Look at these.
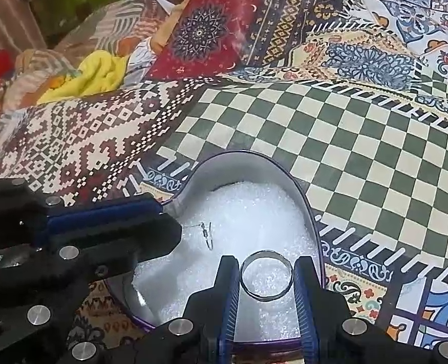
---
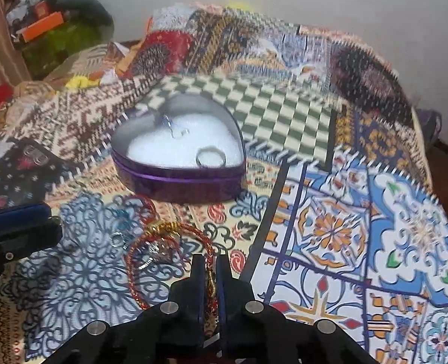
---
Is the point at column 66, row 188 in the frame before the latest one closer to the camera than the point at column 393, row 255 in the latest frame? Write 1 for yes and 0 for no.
0
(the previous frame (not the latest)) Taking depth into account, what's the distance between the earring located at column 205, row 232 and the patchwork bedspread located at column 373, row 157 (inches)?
4.3
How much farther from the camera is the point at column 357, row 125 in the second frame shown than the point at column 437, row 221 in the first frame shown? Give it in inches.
3.7
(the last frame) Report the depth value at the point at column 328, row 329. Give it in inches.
2.4
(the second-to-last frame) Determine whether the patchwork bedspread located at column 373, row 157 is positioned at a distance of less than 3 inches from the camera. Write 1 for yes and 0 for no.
0
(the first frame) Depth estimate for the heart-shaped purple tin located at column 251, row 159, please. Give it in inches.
6.4
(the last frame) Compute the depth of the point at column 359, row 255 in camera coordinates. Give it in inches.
5.6
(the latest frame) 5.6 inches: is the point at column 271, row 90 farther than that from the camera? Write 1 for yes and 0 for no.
1
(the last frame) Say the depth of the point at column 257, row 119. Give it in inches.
9.0
